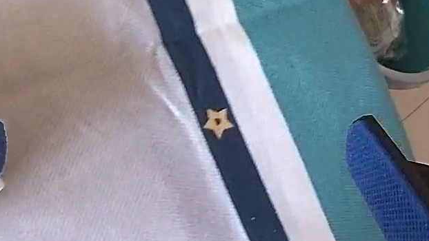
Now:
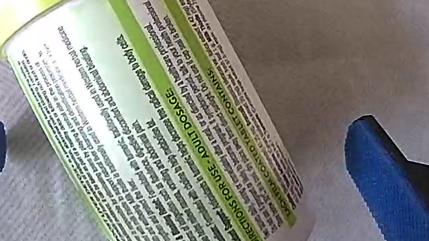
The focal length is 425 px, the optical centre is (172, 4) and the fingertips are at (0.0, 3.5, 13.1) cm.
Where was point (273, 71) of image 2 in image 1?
[0, 102]
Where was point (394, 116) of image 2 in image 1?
[115, 112]
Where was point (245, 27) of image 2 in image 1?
out of view
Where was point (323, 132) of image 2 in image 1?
[45, 138]
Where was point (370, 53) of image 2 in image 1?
[81, 68]
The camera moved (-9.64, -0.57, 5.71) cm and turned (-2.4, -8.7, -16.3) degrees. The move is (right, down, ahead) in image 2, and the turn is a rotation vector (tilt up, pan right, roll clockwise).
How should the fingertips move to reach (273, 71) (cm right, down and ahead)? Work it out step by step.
Match in image 1: (0, 102)
Lens distortion: too large to triangulate
Depth ≈ 14.0 cm
Right of the camera = (x - centre x) × depth / focal length = (273 - 172) × 14.0 / 425 = 3.3 cm
Down from the camera = (y - centre y) × depth / focal length = (71 - 4) × 14.0 / 425 = 2.2 cm
From the fingertips = (right, down, depth) - fingertips = (3.3, 2.2, 14.0) - (0.0, 3.5, 13.1) = (3.3, -1.3, 0.9) cm
If I closed now, would that point be between the fingertips? maybe
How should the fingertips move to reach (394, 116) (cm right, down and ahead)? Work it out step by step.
Match in image 1: (115, 112)
Lens distortion: too large to triangulate
Depth ≈ 14.6 cm
Right of the camera ≈ 8.7 cm
Down from the camera ≈ 4.4 cm
From the fingertips = (right, down, depth) - fingertips = (8.7, 4.4, 14.6) - (0.0, 3.5, 13.1) = (8.7, 0.9, 1.5) cm
If I closed now, would that point be between the fingertips? no
